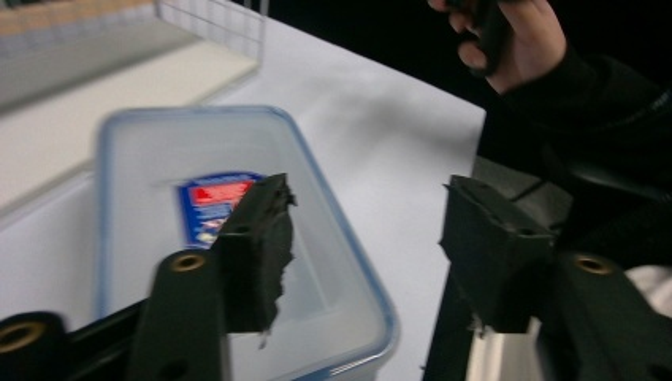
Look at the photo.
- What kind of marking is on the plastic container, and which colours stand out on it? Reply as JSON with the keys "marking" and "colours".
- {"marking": "printed label", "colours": ["blue", "red", "white"]}
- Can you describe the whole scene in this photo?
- A black two-jawed gripper reaches over a table on which a translucent plastic container with rounded corners is sitting. A wire rack or basket is at the upper left, and a person's hand holding something dark is at the upper right. The background beyond the table is mostly dark.
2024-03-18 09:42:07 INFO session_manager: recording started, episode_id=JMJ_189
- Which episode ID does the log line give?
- JMJ_189
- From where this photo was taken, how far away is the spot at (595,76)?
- Roughly 299 millimeters.
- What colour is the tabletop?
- White
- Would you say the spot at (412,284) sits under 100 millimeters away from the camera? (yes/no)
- No
